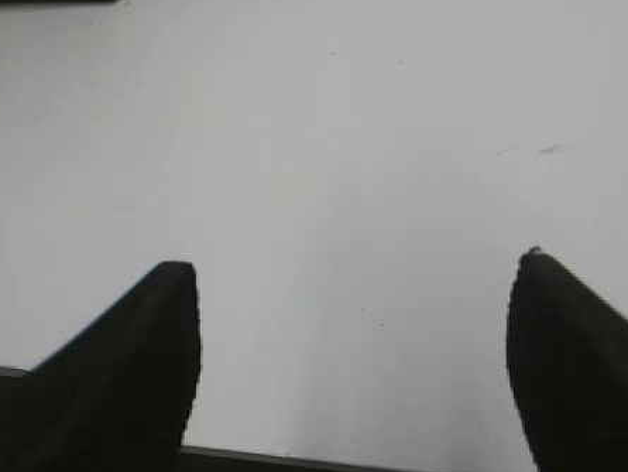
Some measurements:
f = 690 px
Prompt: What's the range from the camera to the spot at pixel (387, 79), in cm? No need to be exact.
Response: 39 cm.

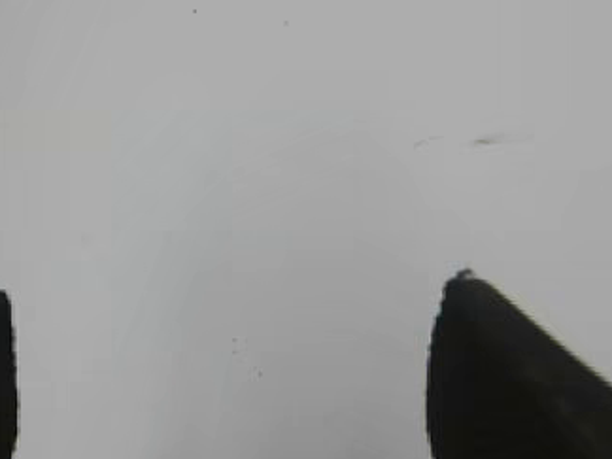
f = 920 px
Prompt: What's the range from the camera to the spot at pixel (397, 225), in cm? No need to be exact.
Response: 36 cm.

